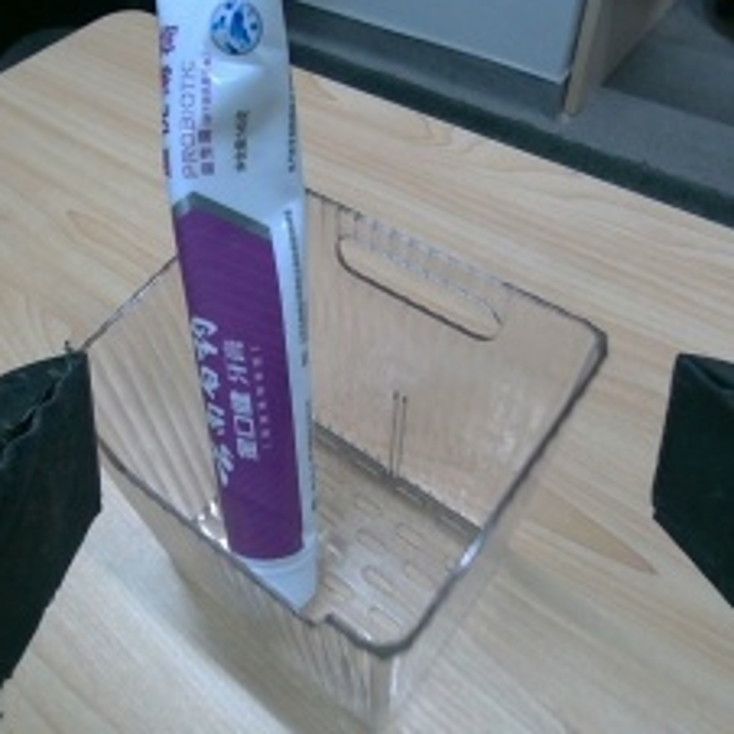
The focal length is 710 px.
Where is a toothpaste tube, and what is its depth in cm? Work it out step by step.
Location: (235, 173)
Edges: (187, 286), (304, 272)
Size in pixels = sqrt((304 - 187)^2 + (286 - 272)^2) = 118 px
Actual size ≈ 3.2 cm
Depth = focal length * actual size / size in pixels = 710 * 3.2 / 118 = 19.3 cm
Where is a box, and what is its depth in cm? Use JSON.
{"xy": [453, 362], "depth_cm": 20.4}
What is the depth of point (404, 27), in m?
1.496
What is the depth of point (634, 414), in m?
0.281
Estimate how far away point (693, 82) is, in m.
1.433
